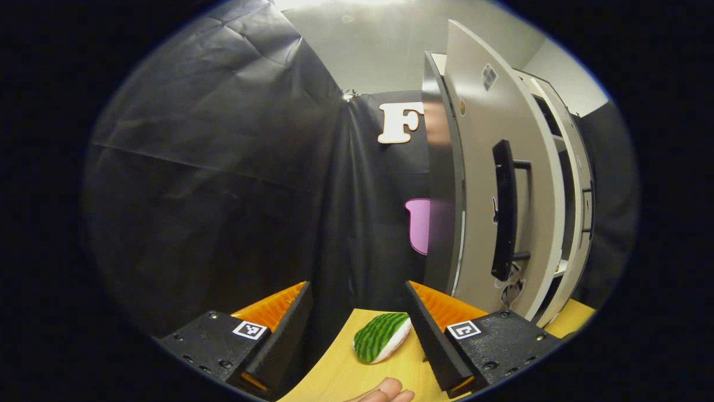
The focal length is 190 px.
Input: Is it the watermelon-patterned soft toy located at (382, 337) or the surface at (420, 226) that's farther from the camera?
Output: the surface at (420, 226)
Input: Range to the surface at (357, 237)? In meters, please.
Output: about 0.897 meters
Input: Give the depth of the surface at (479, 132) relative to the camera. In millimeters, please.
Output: about 253 millimeters
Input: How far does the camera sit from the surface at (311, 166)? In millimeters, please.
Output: about 601 millimeters
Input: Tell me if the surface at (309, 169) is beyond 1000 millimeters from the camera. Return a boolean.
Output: false
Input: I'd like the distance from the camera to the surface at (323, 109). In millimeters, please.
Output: about 688 millimeters
